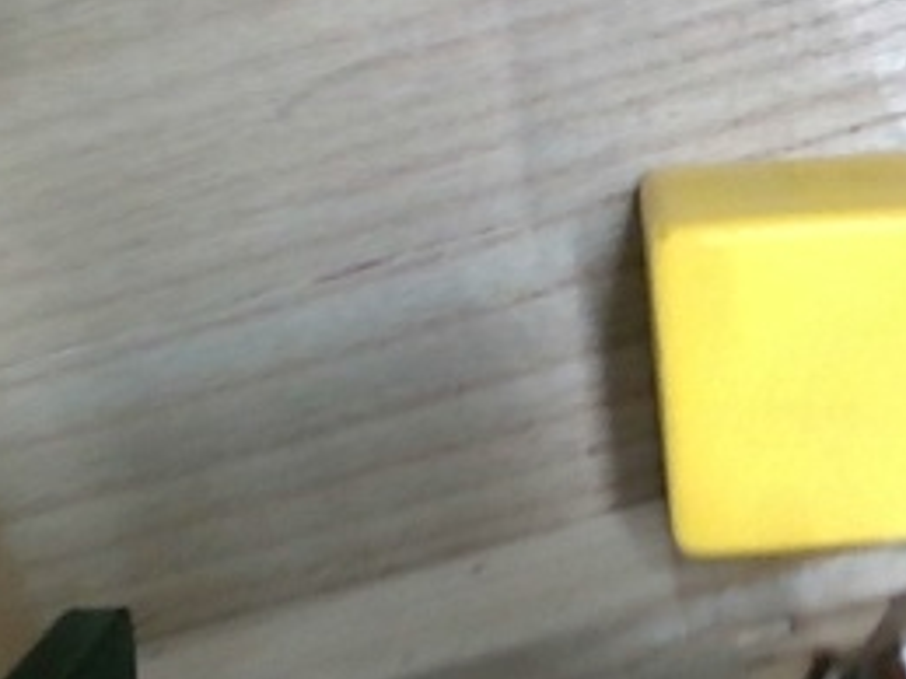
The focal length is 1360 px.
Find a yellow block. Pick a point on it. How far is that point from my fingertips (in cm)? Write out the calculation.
Where the fingertips would meet: pixel (545, 652), depth ~ 16.4 cm
Yellow block: pixel (823, 292), depth ~ 18.6 cm
Ahead = object depth - fingertip depth = 18.6 - 16.4 = 2.2 cm
Right of the fingertips ~ 3.7 cm
Down from the fingertips ~ -4.2 cm
Straight-line distance = sqrt(ahead**2 + right**2 + down**2) = sqrt(2.2**2 + 3.7**2 + (-4.2)**2) = 6.0 cm
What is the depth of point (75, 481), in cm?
23.4
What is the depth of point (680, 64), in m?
0.228
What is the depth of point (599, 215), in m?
0.231
